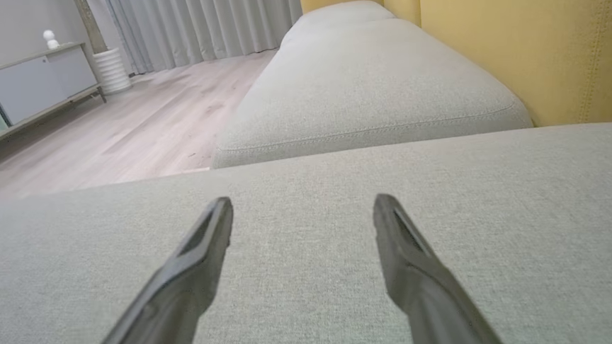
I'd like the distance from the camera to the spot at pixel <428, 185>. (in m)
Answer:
approximately 0.316 meters
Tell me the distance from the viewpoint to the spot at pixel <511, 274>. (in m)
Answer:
approximately 0.218 meters
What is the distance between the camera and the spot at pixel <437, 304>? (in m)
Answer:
approximately 0.072 meters
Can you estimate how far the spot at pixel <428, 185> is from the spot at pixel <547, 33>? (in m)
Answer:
approximately 0.417 meters
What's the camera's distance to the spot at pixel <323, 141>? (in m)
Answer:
approximately 0.580 meters
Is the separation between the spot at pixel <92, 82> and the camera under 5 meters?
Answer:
yes
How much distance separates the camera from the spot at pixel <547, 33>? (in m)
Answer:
approximately 0.545 meters
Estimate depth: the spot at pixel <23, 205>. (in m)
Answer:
approximately 0.472 meters
